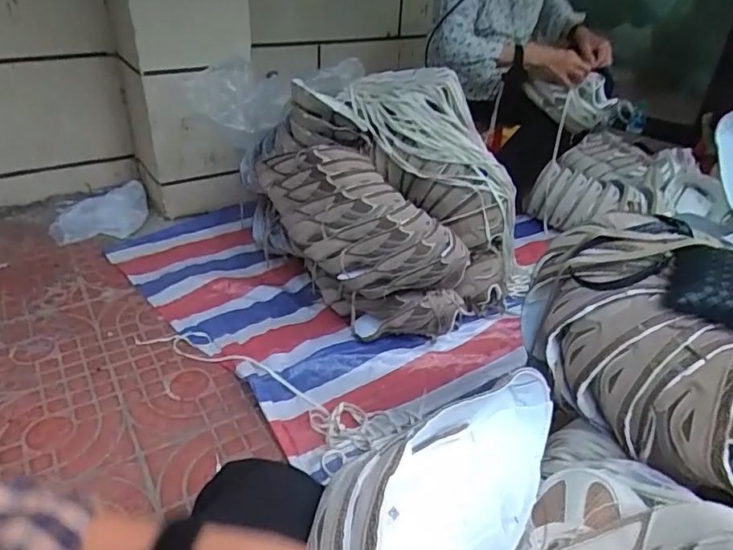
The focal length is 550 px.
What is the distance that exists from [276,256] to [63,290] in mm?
510

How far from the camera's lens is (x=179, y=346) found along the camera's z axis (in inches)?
46.09

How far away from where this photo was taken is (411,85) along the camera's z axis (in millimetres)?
1156

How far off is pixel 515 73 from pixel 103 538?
1385 mm

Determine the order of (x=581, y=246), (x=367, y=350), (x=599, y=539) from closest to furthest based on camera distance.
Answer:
(x=599, y=539), (x=581, y=246), (x=367, y=350)

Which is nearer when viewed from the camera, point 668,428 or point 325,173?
point 668,428

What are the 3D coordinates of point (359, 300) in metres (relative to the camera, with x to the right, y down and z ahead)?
(-0.014, 0.054, 1.157)

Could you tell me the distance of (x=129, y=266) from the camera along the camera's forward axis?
1.391m

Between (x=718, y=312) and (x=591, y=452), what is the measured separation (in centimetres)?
18.7

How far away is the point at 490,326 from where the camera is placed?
1.232 meters

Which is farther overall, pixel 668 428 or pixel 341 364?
pixel 341 364

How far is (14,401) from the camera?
3.355 feet

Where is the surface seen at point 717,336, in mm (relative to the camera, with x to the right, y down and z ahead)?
(343, 60, 534)

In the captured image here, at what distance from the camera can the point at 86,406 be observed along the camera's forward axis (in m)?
1.026

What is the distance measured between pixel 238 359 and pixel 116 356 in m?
0.254

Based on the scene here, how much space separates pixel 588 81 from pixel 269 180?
806 mm

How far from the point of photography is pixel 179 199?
1.551m

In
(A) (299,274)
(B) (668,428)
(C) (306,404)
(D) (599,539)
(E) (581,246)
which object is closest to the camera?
(D) (599,539)

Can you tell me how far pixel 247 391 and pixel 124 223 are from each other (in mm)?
806

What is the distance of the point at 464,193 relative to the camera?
1.135 m

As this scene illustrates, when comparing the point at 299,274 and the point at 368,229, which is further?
the point at 299,274

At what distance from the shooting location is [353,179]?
1.057 metres

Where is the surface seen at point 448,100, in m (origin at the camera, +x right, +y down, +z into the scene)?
(0.169, -0.359, 1.120)
